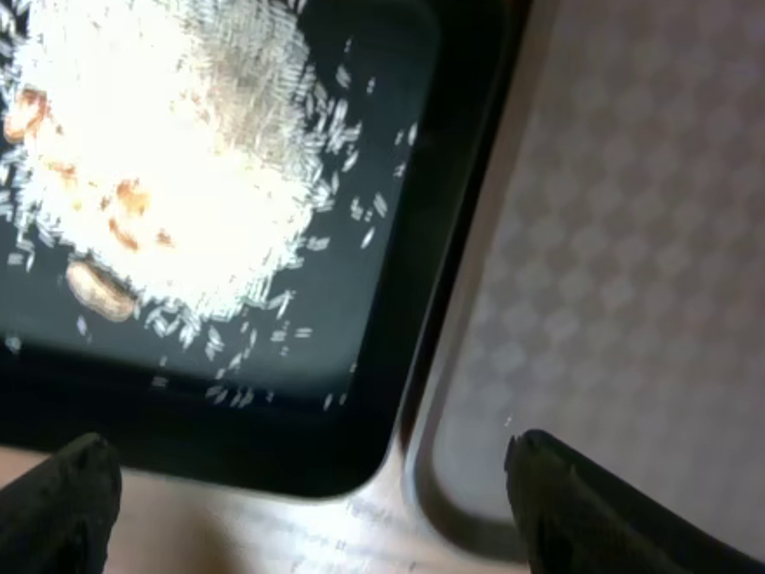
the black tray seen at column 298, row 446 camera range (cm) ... 22.3
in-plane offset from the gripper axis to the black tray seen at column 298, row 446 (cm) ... left: 0.4, down: 9.1
